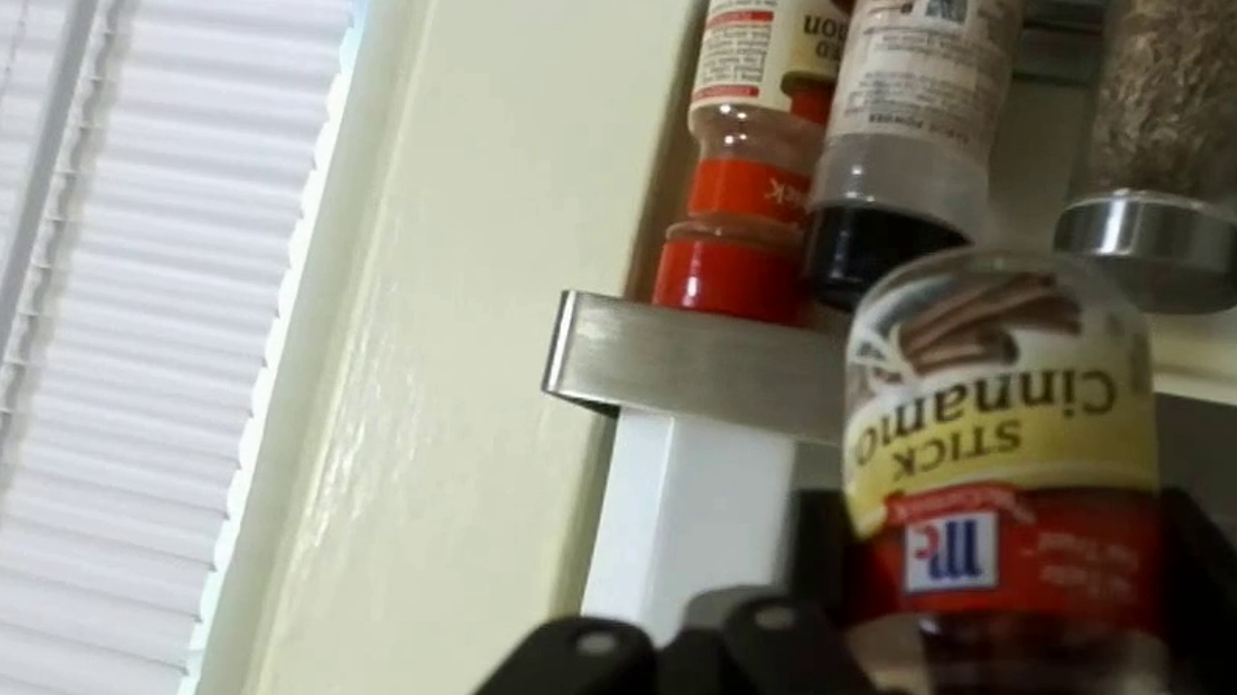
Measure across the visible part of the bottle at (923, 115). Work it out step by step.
Physical size ≈ 3.9 cm
Endpoints: (836, 99), (995, 129)
Size in the image = √((995 − 836)² + (129 − 99)²) = 162 px
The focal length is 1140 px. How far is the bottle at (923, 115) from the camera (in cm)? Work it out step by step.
Distance from the camera = focal length × physical size / size in the image = 1140 × 3.9 / 162 = 27.4 cm
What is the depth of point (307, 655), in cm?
33.3
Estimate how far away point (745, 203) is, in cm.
30.1
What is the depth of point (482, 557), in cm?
32.5
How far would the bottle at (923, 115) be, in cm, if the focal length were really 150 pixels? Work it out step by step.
Distance from the camera = focal length × physical size / size in the image = 150 × 3.9 / 162 = 3.6 cm
